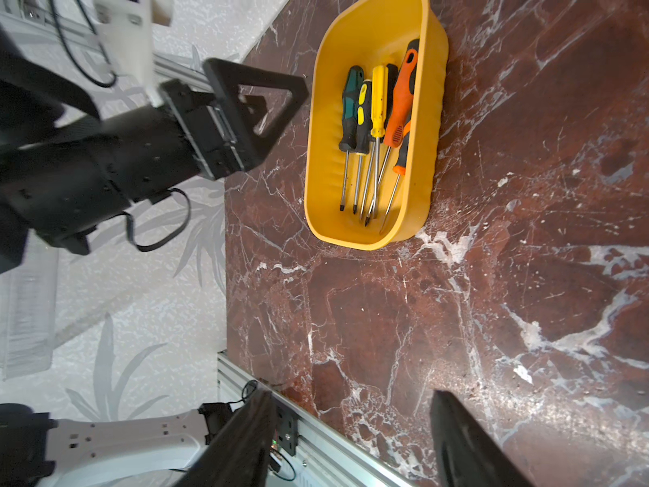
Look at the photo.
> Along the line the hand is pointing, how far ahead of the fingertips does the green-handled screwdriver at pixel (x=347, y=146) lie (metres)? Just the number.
0.320
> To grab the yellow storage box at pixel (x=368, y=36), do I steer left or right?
right
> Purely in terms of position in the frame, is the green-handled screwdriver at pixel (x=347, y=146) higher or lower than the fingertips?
Higher
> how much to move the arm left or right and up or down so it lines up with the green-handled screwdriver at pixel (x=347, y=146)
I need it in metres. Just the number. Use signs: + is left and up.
[+0.006, +0.035]
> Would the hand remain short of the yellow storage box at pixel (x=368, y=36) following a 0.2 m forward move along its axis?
Yes
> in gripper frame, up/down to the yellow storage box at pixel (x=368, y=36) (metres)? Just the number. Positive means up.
+0.151
